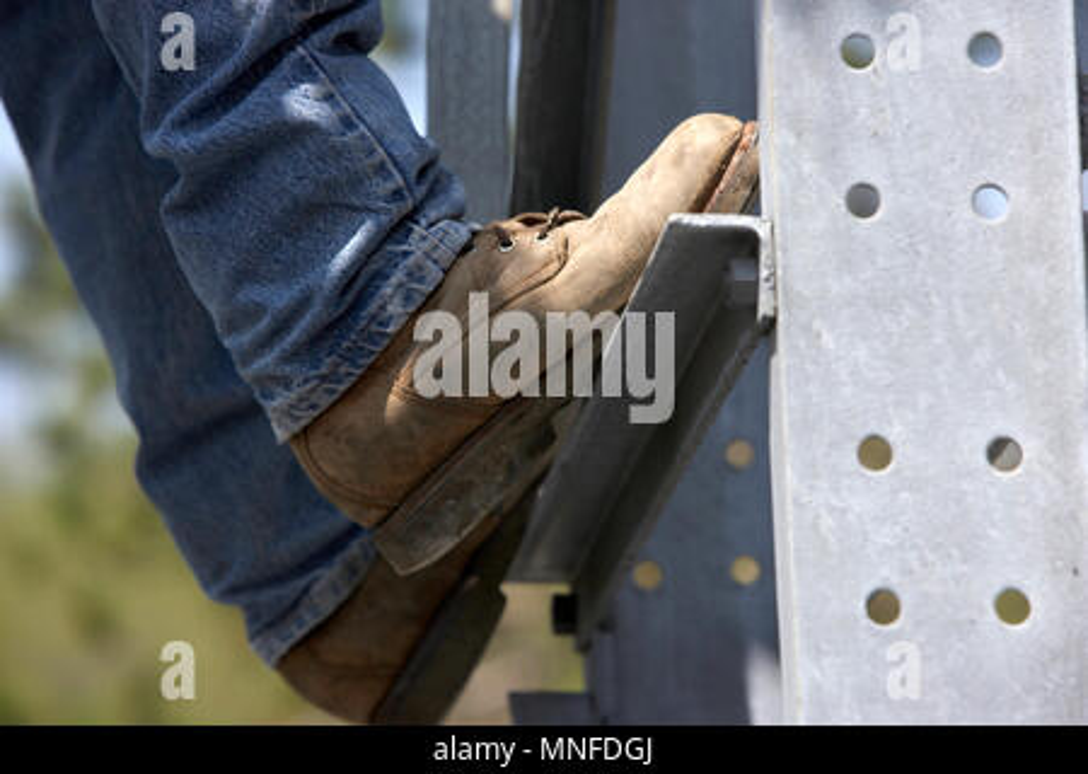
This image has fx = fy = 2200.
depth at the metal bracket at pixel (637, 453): 127.3 cm
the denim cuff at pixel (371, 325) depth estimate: 107.5 cm
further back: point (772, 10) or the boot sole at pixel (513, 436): the boot sole at pixel (513, 436)
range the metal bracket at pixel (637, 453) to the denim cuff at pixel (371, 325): 25.1 cm
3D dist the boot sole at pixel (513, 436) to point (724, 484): 38.3 cm
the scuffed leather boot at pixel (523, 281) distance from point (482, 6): 54.6 cm
